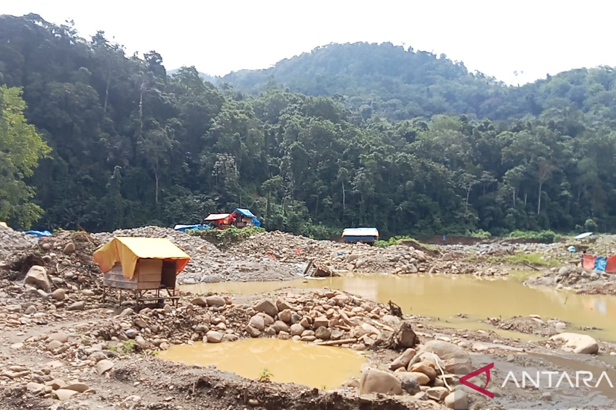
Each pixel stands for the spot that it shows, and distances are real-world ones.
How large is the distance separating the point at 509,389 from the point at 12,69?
50070mm

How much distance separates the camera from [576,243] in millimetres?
33844

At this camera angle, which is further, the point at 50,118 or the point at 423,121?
the point at 423,121

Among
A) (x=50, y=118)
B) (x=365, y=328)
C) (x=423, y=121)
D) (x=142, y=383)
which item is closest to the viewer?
(x=142, y=383)

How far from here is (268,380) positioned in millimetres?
6191

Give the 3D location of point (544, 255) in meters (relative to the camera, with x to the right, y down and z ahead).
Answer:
(15.18, 3.28, 31.81)

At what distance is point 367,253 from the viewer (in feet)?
90.9

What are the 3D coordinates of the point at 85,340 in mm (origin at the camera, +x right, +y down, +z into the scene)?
(-3540, 2165, 7898)

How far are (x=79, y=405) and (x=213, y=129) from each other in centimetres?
4571

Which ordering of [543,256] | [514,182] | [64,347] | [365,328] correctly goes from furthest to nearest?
[514,182] → [543,256] → [365,328] → [64,347]

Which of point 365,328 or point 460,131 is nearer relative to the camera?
point 365,328

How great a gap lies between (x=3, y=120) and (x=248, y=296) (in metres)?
22.3

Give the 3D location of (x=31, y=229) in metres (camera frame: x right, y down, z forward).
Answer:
(-19.97, 1.76, 35.72)

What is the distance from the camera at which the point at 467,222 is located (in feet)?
174

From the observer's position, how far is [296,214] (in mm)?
45531

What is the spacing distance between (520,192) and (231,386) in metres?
58.8

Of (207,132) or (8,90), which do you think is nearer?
(8,90)

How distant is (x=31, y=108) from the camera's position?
43.9 meters

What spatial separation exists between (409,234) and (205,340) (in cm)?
4267

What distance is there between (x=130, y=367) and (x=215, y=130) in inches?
1752

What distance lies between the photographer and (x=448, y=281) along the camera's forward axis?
22.8 meters

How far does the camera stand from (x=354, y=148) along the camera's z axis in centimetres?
5438

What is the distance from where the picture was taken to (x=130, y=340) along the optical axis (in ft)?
27.9
